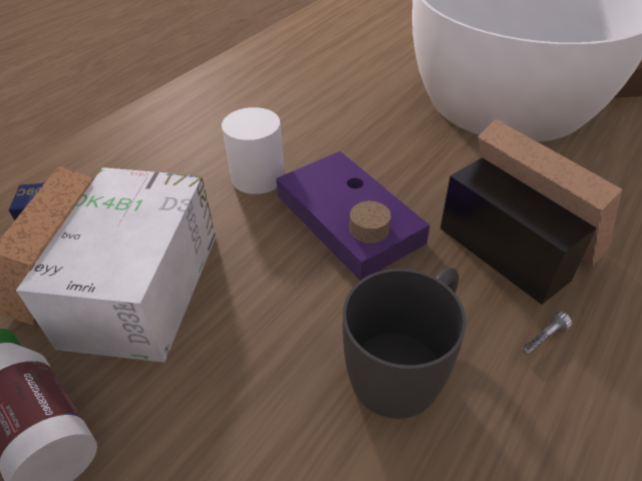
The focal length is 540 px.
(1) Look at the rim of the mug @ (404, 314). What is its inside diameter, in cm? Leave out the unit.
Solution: 6.6
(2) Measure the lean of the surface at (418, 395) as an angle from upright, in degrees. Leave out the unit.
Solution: 4
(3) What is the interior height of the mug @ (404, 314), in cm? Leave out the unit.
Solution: 6.0
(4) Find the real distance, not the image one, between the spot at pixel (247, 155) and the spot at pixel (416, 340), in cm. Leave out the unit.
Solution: 21.1
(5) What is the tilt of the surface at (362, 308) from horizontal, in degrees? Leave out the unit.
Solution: 87
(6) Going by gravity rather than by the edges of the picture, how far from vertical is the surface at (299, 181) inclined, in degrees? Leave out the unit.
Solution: 90
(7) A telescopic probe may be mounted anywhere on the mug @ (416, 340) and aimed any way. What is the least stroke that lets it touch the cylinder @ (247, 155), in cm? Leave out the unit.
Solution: 17.9
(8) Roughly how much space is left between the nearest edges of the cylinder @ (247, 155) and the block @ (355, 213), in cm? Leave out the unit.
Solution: 1.0
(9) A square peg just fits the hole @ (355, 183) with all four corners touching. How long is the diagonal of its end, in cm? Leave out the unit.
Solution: 1.5
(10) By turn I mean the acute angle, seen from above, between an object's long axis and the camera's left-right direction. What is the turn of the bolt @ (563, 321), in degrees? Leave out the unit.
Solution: 37
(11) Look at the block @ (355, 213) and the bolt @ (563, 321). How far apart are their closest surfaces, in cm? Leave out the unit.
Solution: 11.1
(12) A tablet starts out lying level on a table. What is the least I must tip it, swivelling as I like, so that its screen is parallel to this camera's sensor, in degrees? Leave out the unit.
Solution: 45
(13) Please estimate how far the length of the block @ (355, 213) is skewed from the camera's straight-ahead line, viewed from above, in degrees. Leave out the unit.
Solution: 33
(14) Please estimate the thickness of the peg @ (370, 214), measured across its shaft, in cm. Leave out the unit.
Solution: 3.1
